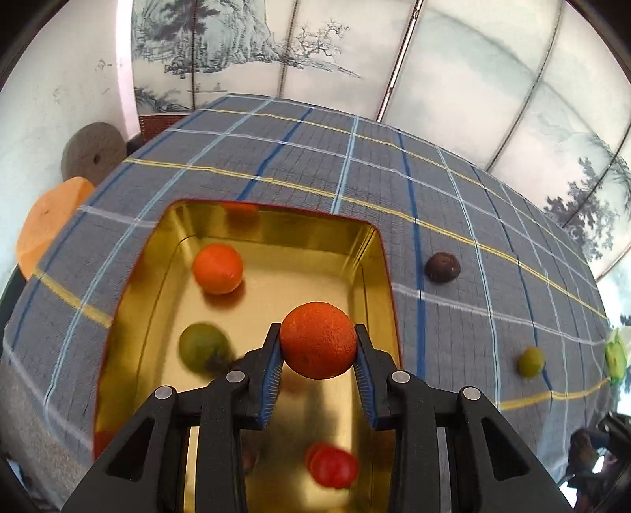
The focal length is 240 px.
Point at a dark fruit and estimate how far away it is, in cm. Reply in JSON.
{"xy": [441, 268], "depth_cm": 22.5}
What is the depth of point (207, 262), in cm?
16.3
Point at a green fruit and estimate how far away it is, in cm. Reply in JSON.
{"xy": [207, 353], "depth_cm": 13.0}
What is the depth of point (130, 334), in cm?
12.5
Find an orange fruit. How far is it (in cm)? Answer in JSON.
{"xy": [318, 339], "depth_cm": 9.7}
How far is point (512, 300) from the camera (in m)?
0.247
